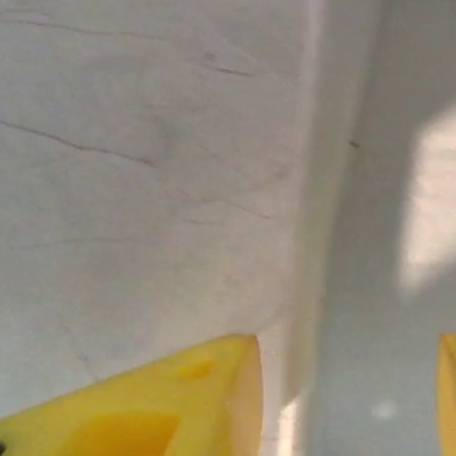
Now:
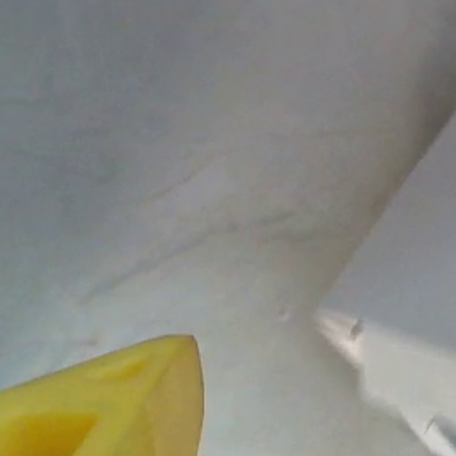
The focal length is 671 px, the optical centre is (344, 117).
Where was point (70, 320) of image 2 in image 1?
hidden
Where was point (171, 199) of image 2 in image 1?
[289, 191]
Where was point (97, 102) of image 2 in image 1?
[126, 1]
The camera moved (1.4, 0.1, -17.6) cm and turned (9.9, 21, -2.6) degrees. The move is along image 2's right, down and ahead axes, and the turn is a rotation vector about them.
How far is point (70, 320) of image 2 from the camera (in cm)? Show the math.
Match in image 1: hidden, so can't triangulate
Depth by eye ≈ 27.3 cm
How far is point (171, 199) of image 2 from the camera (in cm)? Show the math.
Match in image 1: (289, 191)
Lens distortion: small
Without the rotation = (289, 191) rotated by (-9.9, -21, 2.6) degrees = (6, 319)
Parallax in x = 6 − 171 = -165 px
Pixels from centre = 6 − 344 = -338 px
Depth = (focal length × move right − pixels from centre × move ahead) / parallax = (671 × 1.4 − (-338) × (-17.6)) / (-165) = (939.4 − 5948.8) / (-165) = -5009.4 / (-165) = 30.4 cm
